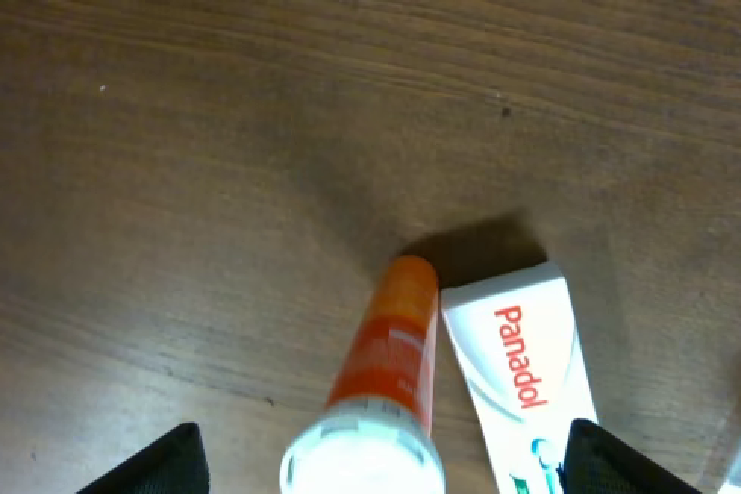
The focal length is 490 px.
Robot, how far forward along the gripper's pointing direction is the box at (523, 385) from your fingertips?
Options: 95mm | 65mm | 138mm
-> 95mm
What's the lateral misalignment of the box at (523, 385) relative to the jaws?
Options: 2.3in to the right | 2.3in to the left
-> 2.3in to the right
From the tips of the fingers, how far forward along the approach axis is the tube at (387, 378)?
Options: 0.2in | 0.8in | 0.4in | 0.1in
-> 0.8in
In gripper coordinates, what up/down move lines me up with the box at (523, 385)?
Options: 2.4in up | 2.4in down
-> 2.4in down
